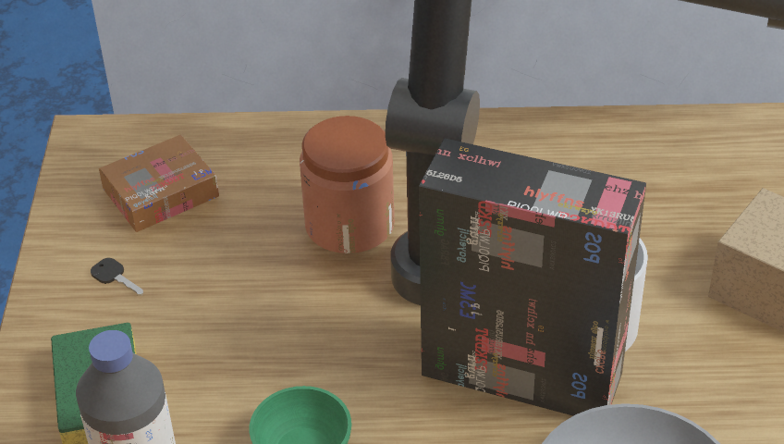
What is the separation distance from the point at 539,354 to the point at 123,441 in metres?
0.332

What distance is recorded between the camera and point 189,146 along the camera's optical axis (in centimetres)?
143.9

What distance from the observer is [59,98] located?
8.205 feet

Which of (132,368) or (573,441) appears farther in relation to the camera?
(573,441)

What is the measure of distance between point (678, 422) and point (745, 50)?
0.763 metres

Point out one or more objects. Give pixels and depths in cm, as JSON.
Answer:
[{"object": "jar", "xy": [347, 184], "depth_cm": 130.7}, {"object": "box", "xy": [159, 182], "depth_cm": 140.3}]

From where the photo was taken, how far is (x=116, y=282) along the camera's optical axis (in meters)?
1.349

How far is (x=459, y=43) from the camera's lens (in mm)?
1166

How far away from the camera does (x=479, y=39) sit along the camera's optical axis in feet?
5.894

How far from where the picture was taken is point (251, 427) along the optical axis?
1.182m

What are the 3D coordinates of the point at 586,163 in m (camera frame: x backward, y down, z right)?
(-1.451, -0.057, 0.189)

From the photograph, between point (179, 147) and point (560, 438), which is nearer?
point (560, 438)

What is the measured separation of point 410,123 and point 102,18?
27.82 inches

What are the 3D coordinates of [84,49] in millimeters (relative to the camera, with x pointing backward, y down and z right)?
(-2598, -300, -535)

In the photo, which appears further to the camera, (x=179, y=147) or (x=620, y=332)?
(x=179, y=147)

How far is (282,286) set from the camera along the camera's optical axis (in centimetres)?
134.0

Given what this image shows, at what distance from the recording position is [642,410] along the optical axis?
117.6 cm

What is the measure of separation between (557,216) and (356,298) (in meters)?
0.297
